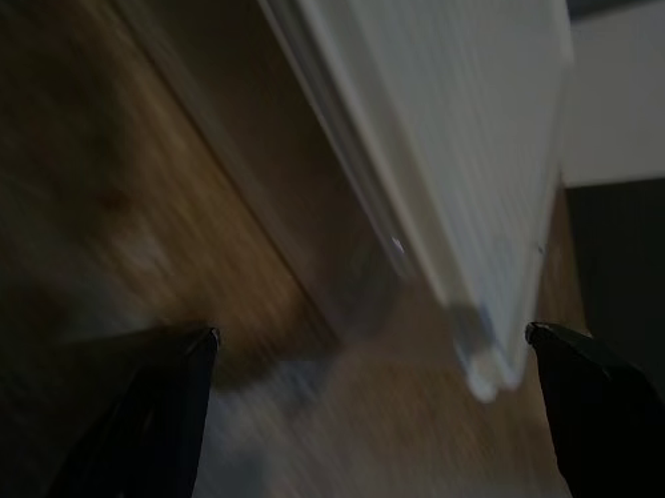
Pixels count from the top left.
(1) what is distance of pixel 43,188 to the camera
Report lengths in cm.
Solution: It's about 8.9 centimetres away.
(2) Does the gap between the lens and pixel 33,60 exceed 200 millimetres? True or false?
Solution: False
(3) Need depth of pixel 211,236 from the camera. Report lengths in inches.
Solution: 4.6 inches, roughly.
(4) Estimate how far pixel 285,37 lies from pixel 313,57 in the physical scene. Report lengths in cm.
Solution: It's about 0.6 centimetres.
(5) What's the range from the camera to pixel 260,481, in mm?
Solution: It's about 129 millimetres away.
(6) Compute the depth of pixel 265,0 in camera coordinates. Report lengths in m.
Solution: I'd say 0.097 metres.
